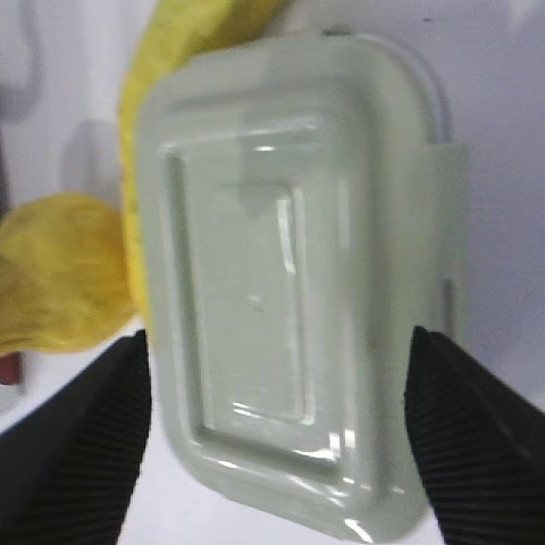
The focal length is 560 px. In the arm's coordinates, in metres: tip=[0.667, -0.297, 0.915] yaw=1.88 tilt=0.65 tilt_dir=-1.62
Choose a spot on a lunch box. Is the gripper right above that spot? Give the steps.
Lunch box: pixel (295, 295)
Where the gripper would land: (356, 319)
Error right in the image ≈ -0.019 m
Error up in the image ≈ 0.003 m
Image right, in the arm's axes = (cos(yaw), sin(yaw)) = (cos(1.88), sin(1.88)) = (-0.304, 0.953)
Image up, in the arm's axes = (-sin(yaw), cos(yaw)) = (-0.953, -0.304)
Move = error right × image right + error up × image up = -0.019 × (-0.304, 0.953) + 0.003 × (-0.953, -0.304) = (0.003, -0.019) m
Goal = tip + move = (0.667, -0.297) + (0.003, -0.019) = (0.670, -0.316) m
Distance to move = √(0.003² + (-0.019)²) = 0.019 m
Lined up (within 0.02 m)? 0.019 < 0.02, so yes
